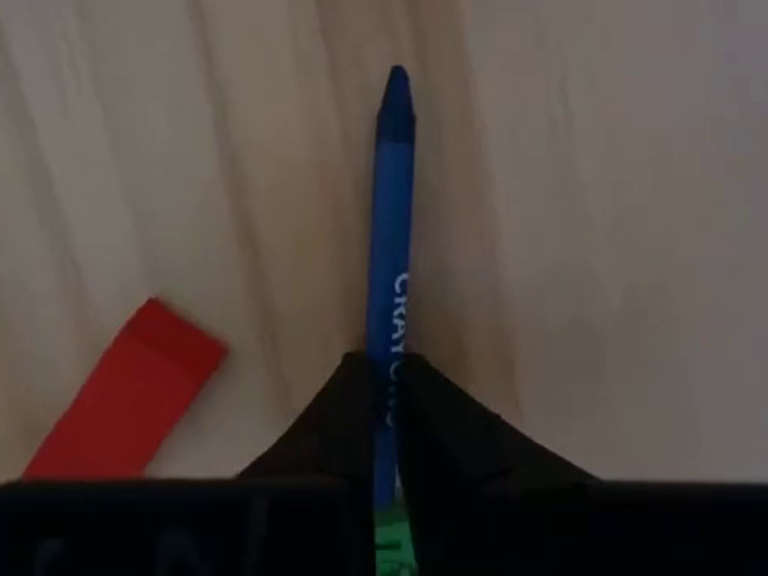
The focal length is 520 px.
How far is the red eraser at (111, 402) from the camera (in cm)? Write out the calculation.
True span ≈ 1.8 cm
Edge pixels: (84, 383), (162, 438)
Span in pixels = √((162 − 84)² + (438 − 383)²) = 95 px
Depth = focal length × true span ÷ span in pixels = 520 × 1.8 ÷ 95 = 9.9 cm
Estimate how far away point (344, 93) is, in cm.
10.0
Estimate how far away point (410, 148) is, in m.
0.088
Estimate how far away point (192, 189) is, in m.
0.102
